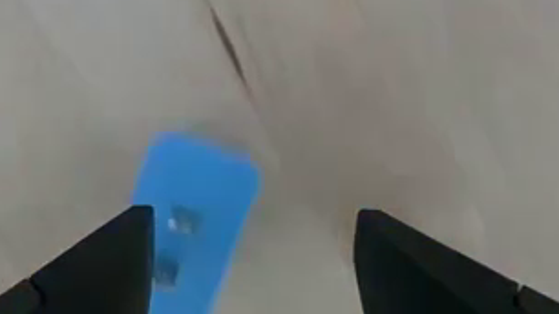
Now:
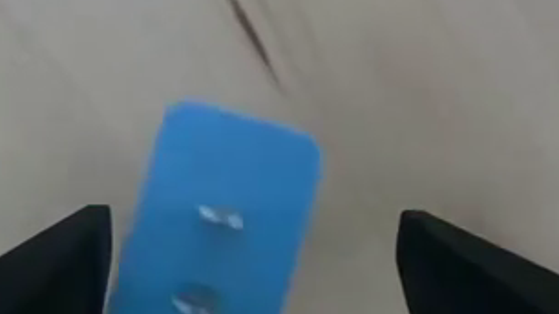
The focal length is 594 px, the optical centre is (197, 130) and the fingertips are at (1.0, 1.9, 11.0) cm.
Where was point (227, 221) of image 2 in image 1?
[182, 231]
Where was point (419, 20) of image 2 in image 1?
[365, 45]
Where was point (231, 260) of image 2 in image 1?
[190, 246]
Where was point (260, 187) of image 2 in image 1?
[216, 194]
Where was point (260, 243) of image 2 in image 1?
[212, 236]
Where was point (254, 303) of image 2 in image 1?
[203, 274]
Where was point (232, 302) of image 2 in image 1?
[188, 272]
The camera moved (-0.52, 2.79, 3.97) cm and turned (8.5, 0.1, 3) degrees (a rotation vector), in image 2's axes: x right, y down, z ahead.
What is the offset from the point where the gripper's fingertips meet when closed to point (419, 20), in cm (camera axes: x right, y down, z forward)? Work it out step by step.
In image 1: (365, 45)
Lens distortion: small
With the camera's turn undone = (365, 45) rotated by (-8.5, -0.1, -3) degrees = (360, 125)
Disparity in y = 125 - 20 = 105 px
Pixels from centre = 125 - 130 = -5 px
Depth = (focal length * move down - pixels from centre * move ahead) / disparity = (594 * 2.79 - (-5) * 3.97) / 105 = (1657.26 - (-19.85)) / 105 = 1677.11 / 105 = 16.0 cm
Right of the camera = (x - centre x) * depth / focal length = (419 - 197) * 16.0 / 594 = 6.0 cm
Down from the camera = (y - centre y) * depth / focal length = (20 - 130) * 16.0 / 594 = -3.0 cm
From the fingertips = (right, down, depth) - fingertips = (6.0, -3.0, 16.0) - (1.0, 1.9, 11.0) = (5.0, -4.9, 5.0) cm
Would closing now pinch that exact spot? no
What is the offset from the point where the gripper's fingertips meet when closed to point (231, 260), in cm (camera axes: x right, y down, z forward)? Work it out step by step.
In image 1: (190, 246)
Lens distortion: small
With the camera's turn undone = (190, 246) rotated by (-8.5, -0.1, -3) degrees = (197, 341)
Disparity in y = 341 - 260 = 81 px
Pixels from centre = 341 - 130 = 211 px
Depth = (focal length * move down - pixels from centre * move ahead) / disparity = (594 * 2.79 - 211 * 3.97) / 81 = (1657.26 - 837.67) / 81 = 819.59 / 81 = 10.1 cm
Right of the camera = (x - centre x) * depth / focal length = (231 - 197) * 10.1 / 594 = 0.6 cm
Down from the camera = (y - centre y) * depth / focal length = (260 - 130) * 10.1 / 594 = 2.2 cm
From the fingertips = (right, down, depth) - fingertips = (0.6, 2.2, 10.1) - (1.0, 1.9, 11.0) = (-0.4, 0.3, -0.9) cm
Would closing now pinch that exact spot? yes
